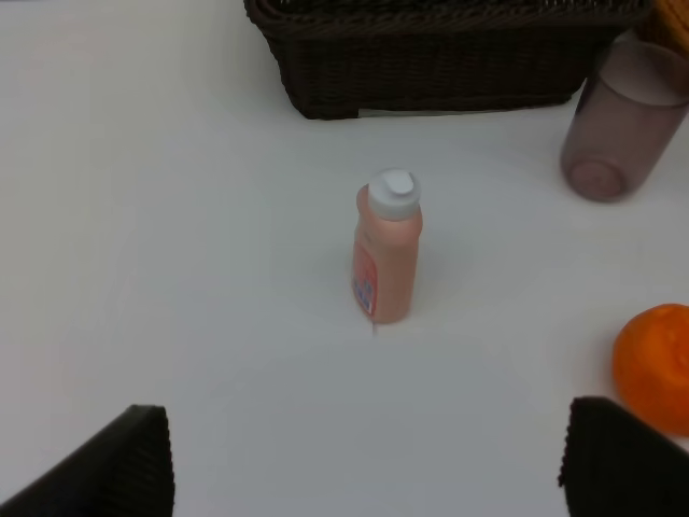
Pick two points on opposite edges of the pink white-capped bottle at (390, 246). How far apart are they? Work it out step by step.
Actual size ~ 3.8 cm
Edge pixels: (354, 244), (417, 248)
Size in the image = sqrt((417 - 354)**2 + (248 - 244)**2) = 63 px
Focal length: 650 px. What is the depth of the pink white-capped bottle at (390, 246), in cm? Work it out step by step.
Depth = focal length * actual size / size in the image = 650 * 3.8 / 63 = 39.2 cm
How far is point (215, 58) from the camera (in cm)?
56.9
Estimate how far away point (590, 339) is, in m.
0.42
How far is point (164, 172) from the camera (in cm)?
49.5
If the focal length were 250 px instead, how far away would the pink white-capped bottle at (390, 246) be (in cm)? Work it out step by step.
Depth = focal length * actual size / size in the image = 250 * 3.8 / 63 = 15.1 cm
